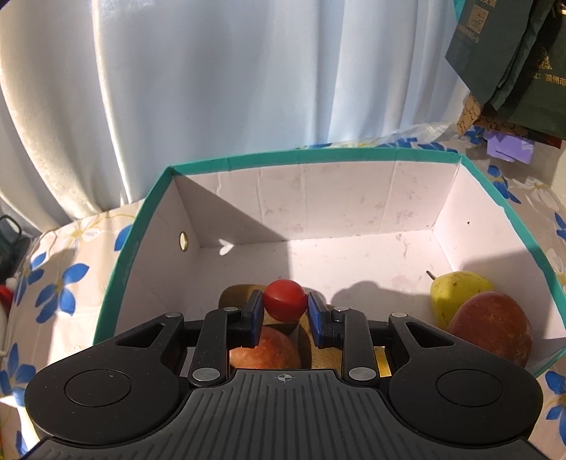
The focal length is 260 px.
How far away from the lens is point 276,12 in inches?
10.24

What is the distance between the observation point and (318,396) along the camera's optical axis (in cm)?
5.3

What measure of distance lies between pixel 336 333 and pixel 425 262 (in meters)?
0.206

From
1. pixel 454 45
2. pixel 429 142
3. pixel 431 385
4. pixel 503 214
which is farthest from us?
pixel 429 142

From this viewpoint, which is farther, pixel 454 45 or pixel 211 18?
pixel 454 45

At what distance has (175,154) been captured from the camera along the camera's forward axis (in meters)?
0.346

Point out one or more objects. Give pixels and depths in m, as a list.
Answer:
- box (142,226): 0.168 m

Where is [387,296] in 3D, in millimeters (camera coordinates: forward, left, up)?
(232, -99, -59)

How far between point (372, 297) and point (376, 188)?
10.4 centimetres

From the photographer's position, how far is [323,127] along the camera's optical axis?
42.3 cm

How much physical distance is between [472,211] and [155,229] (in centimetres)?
28.3

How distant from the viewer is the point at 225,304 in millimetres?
201

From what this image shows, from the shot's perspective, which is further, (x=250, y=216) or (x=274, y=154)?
(x=250, y=216)

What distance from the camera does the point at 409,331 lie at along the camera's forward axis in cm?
7.7

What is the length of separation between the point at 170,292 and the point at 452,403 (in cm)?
20.8

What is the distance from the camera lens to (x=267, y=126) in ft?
1.271

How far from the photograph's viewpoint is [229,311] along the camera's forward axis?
9.8cm

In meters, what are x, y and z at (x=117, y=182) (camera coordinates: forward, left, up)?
(0.332, 0.246, 0.077)
